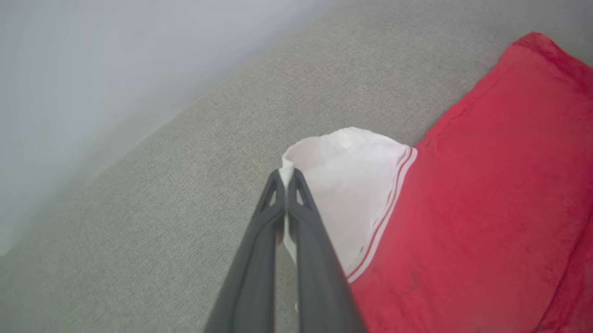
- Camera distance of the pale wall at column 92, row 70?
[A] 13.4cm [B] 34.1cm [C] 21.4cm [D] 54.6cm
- B
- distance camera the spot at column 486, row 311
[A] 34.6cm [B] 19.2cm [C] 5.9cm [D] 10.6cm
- B
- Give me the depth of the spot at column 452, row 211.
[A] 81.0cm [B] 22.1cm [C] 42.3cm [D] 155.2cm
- B
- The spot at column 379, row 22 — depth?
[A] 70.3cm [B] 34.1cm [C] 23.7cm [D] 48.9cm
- B
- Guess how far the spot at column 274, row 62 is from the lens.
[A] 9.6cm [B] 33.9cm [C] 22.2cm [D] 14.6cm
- B
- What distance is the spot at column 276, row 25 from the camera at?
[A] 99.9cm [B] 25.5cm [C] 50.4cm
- C
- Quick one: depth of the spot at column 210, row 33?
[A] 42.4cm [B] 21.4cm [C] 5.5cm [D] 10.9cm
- A
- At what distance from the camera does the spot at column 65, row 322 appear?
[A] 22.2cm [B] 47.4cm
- A
